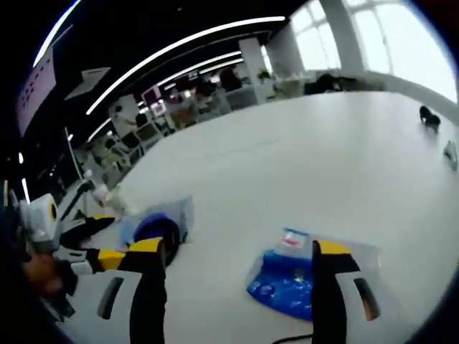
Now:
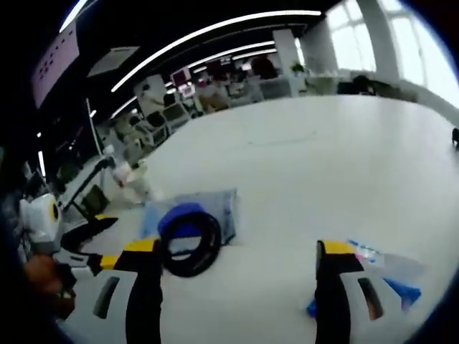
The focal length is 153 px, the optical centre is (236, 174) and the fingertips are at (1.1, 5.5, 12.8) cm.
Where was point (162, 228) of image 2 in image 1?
[135, 236]
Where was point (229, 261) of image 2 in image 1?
[186, 257]
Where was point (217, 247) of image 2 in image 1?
[176, 247]
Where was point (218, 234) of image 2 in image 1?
[177, 236]
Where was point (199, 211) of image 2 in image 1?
[163, 218]
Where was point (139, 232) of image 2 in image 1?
[119, 243]
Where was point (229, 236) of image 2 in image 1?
[183, 236]
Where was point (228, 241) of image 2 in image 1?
[183, 240]
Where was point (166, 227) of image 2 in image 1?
[137, 235]
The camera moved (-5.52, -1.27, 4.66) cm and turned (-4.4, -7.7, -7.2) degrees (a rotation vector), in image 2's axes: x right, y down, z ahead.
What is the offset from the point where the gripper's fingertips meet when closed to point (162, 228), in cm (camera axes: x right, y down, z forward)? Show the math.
Match in image 1: (135, 236)
Lens distortion: too large to triangulate
Estimated depth ≈ 24.5 cm
Right of the camera ≈ -13.6 cm
Down from the camera ≈ 9.8 cm
Offset = (right, down, depth) − fingertips = (-13.6, 9.8, 24.5) − (1.1, 5.5, 12.8) = (-14.7, 4.3, 11.7) cm
Is that point where the fingertips would close? no
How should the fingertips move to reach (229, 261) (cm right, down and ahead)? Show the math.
Match in image 1: (186, 257)
Lens distortion: too large to triangulate
Estimated depth ≈ 18.4 cm
Right of the camera ≈ -1.0 cm
Down from the camera ≈ 11.8 cm
Offset = (right, down, depth) − fingertips = (-1.0, 11.8, 18.4) − (1.1, 5.5, 12.8) = (-2.1, 6.3, 5.6) cm
Is that point where the fingertips would close? no
